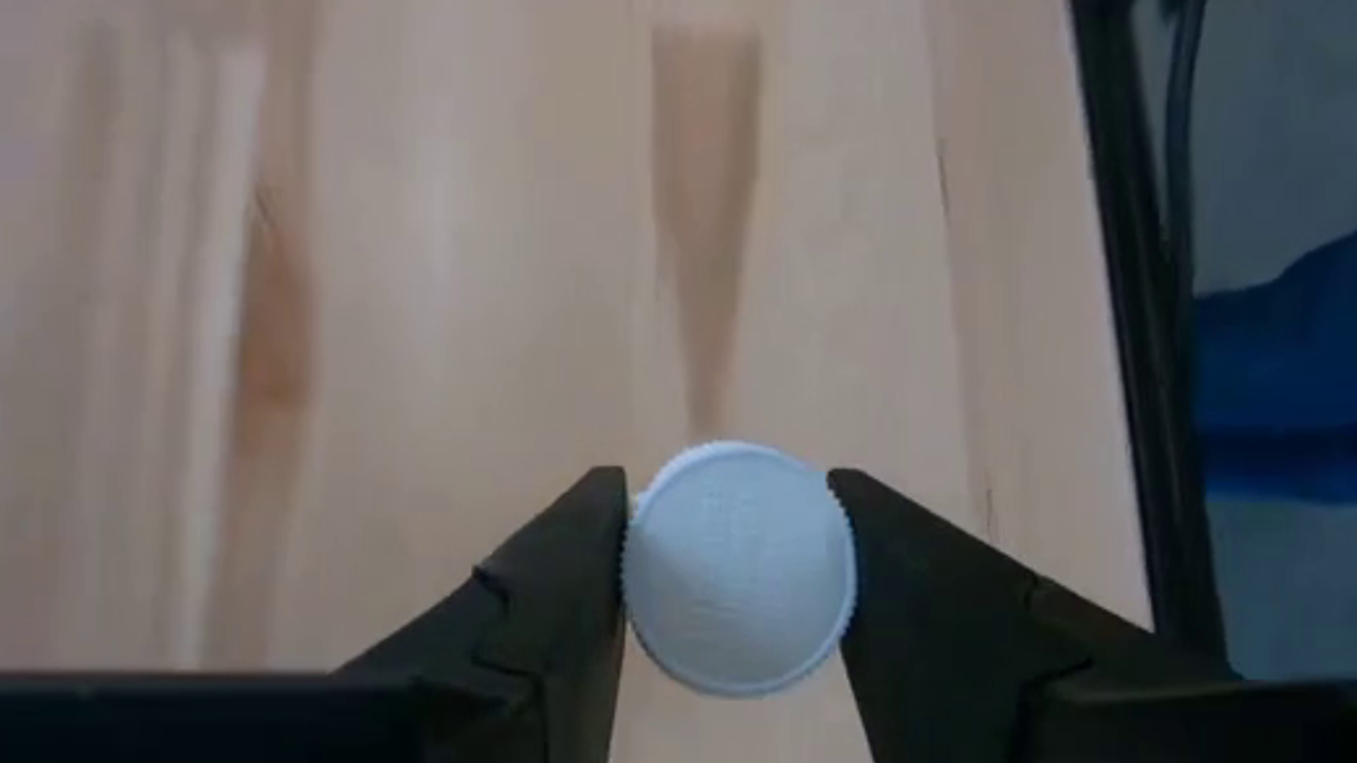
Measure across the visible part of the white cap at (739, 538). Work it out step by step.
True size ~ 2.6 cm
Edges: (739, 443), (739, 696)
Size in the image = 696 - 443 = 253 px
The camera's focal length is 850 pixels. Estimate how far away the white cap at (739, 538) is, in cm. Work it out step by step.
Depth = focal length * true size / size in the image = 850 * 2.6 / 253 = 8.7 cm
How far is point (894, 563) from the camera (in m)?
0.082
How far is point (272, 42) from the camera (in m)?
0.196
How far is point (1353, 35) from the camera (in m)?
1.440
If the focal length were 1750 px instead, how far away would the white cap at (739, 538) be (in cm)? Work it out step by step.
Depth = focal length * true size / size in the image = 1750 * 2.6 / 253 = 18.0 cm
